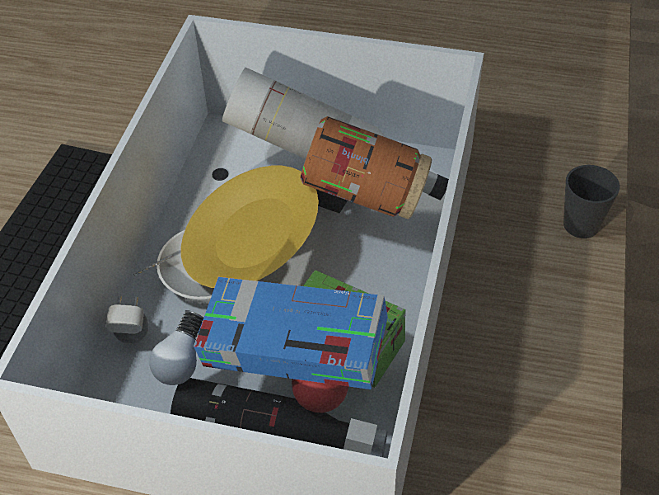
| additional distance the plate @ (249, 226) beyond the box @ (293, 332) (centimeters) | 23.1 |
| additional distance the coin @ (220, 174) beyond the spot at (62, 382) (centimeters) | 26.2 |
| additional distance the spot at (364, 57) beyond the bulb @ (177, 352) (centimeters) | 25.1 |
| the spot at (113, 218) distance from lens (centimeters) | 112.3 |
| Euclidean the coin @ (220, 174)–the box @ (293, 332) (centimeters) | 41.7 |
